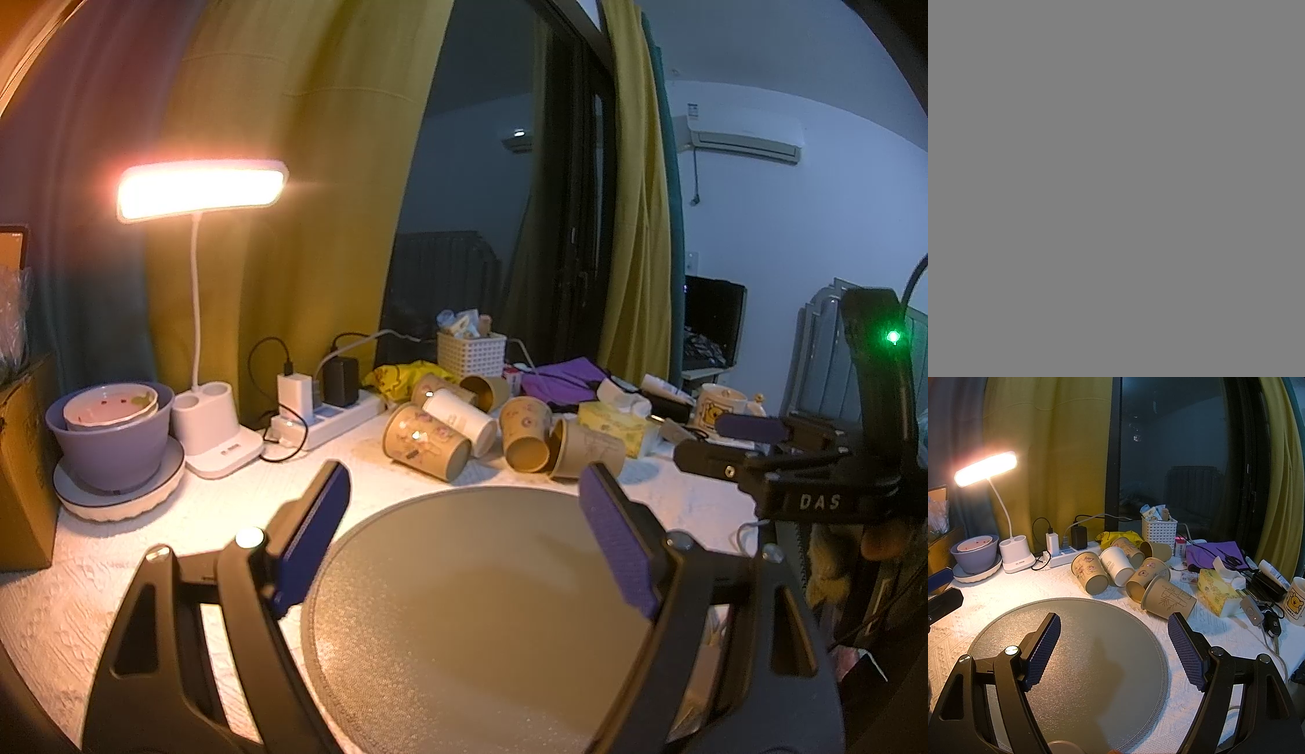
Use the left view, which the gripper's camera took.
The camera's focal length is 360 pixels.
Operator: what is distance of the brown cup at 430,443 to the camera
Robot: The brown cup at 430,443 sits about 37.1 cm away.
Operator: is the white cup at 461,415 behind point 408,253 depth-wise
Reply YES or NO.
Robot: NO
Operator: Determine the distance from the mat at 482,615 to the brown cup at 430,443.
Robot: Roughly 19.8 cm in a straight line.
Operator: Depth-wise, the mat at 482,615 or point 537,500: which comes first?
Robot: I'd say the mat at 482,615.
